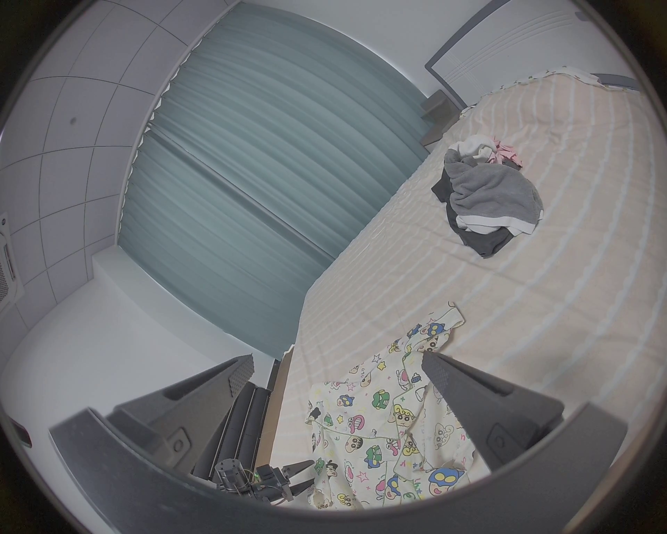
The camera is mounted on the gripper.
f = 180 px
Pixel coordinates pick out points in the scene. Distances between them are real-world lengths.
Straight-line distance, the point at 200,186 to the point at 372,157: 1.55 m.
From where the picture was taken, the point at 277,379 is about 2.04 m away.
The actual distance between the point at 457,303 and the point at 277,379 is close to 2.39 m.
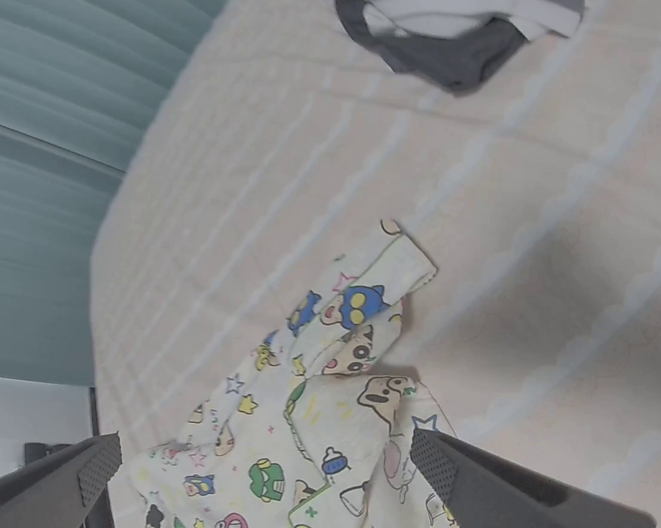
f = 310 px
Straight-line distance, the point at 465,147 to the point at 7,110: 1.45 m.
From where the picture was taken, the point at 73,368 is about 1.59 m away.
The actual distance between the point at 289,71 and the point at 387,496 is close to 0.53 m.
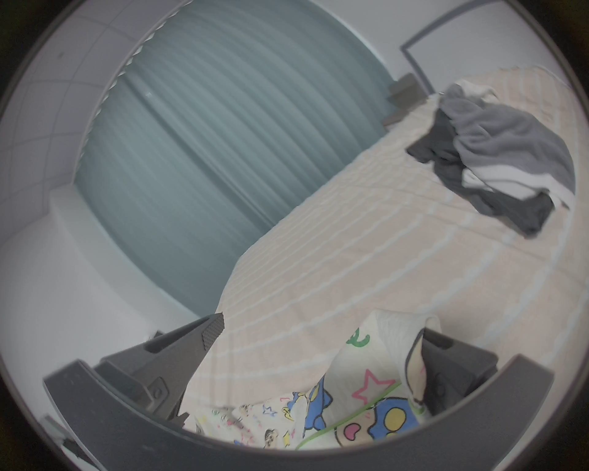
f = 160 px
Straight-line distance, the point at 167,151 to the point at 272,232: 1.17 m.
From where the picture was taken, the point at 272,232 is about 1.02 m away.
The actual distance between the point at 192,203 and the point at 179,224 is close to 0.27 m.
